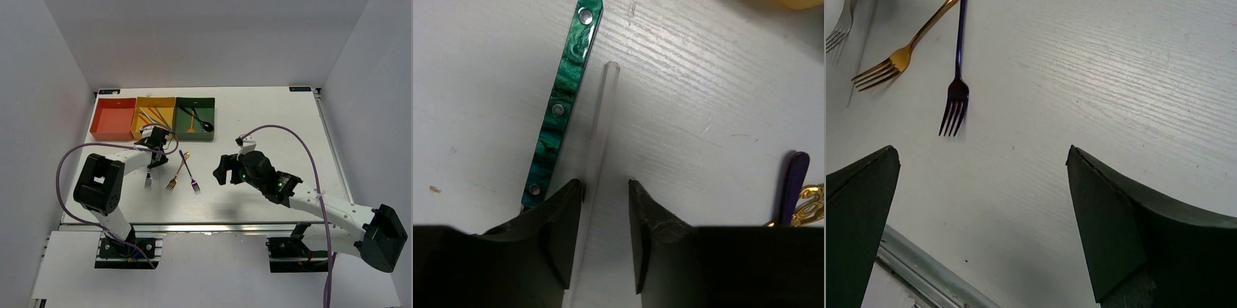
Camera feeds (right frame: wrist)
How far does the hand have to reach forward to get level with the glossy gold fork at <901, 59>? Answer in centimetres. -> 19.1cm forward.
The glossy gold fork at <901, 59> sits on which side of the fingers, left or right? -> My answer: left.
